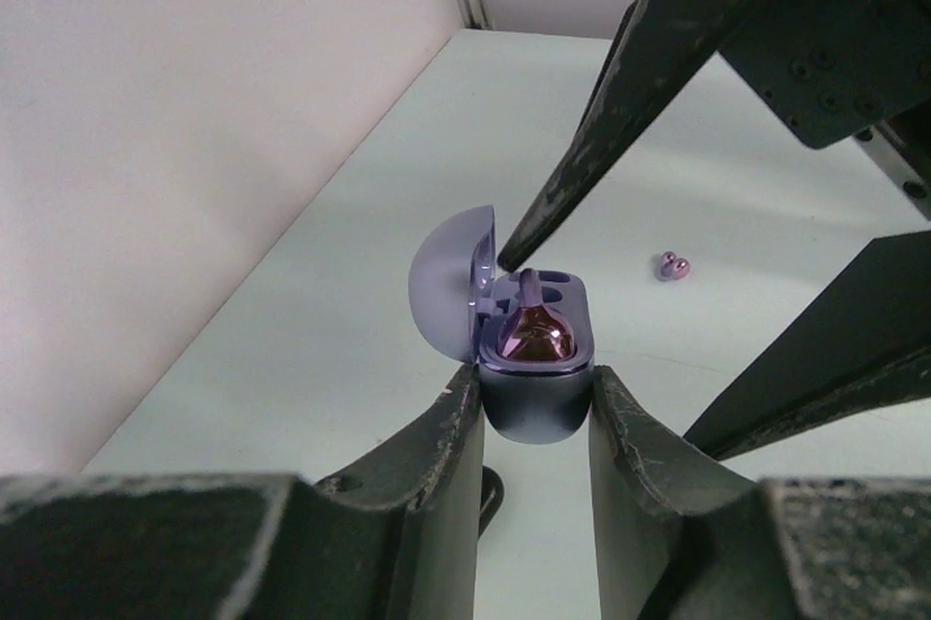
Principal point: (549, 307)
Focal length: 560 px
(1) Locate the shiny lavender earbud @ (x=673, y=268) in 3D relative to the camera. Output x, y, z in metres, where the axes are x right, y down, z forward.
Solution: (0.109, -0.035, 0.494)
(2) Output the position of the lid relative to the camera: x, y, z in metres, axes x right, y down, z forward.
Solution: (-0.022, -0.007, 0.126)
